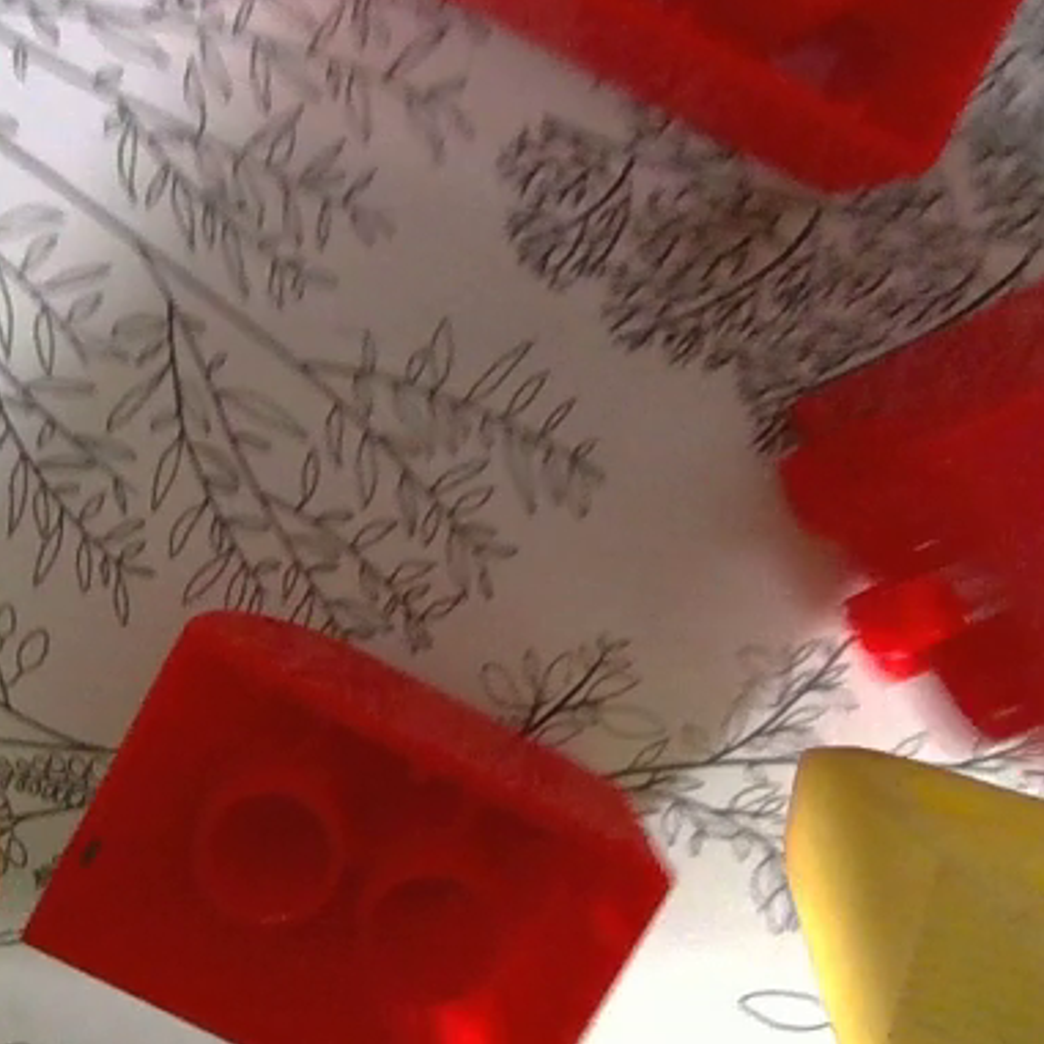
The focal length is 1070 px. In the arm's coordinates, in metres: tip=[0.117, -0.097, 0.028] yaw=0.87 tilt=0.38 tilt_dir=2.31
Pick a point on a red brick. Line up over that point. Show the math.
Red brick: pixel (346, 845)
Spot straight below the gripper: (388, 811)
Offset right in the image ≈ -0.004 m
Offset up in the image ≈ 0.000 m
Image right, in the arm's axes = (cos(yaw), sin(yaw)) = (cos(0.87), sin(0.87)) = (0.645, 0.764)
Image up, in the arm's axes = (-sin(yaw), cos(yaw)) = (-0.764, 0.645)
Move = offset right × image right + offset up × image up = -0.004 × (0.645, 0.764) + 0.000 × (-0.764, 0.645) = (-0.003, -0.003) m
New position = tip + move = (0.117, -0.097) + (-0.003, -0.003) = (0.114, -0.100) m
Distance to move = √((-0.003)² + (-0.003)²) = 0.004 m
Lined up before the move (within 0.02 m)? 0.004 < 0.02, so yes
